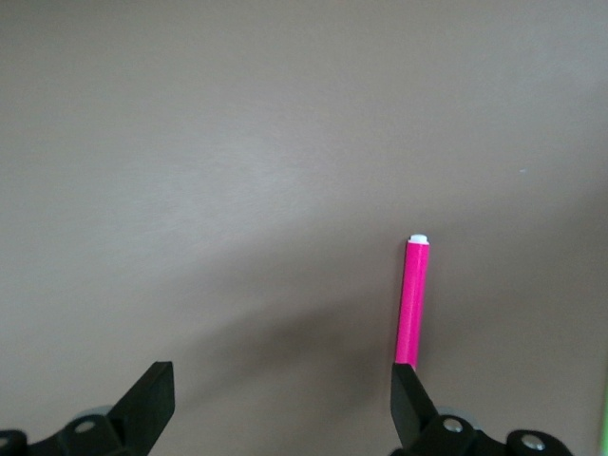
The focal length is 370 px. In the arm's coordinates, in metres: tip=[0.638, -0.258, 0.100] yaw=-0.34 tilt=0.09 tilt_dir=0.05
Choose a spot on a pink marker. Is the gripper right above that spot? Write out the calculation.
Pink marker: at (416, 251)
Spot straight below the gripper: (280, 311)
Offset right in the image ≈ 0.098 m
Offset up in the image ≈ 0.042 m
Image right, in the arm's axes = (cos(yaw), sin(yaw)) = (cos(-0.34), sin(-0.34)) = (0.943, -0.333)
Image up, in the arm's axes = (-sin(yaw), cos(yaw)) = (0.333, 0.943)
Move = offset right · image right + offset up · image up = 0.098 · (0.943, -0.333) + 0.042 · (0.333, 0.943) = (0.106, 0.007) m
Goal = tip + move = (0.638, -0.258) + (0.106, 0.007) = (0.744, -0.251) m
Length of the move = √(0.106² + 0.007²) = 0.106 m
Lined up (within 0.02 m)? 0.106 ≥ 0.02, so no
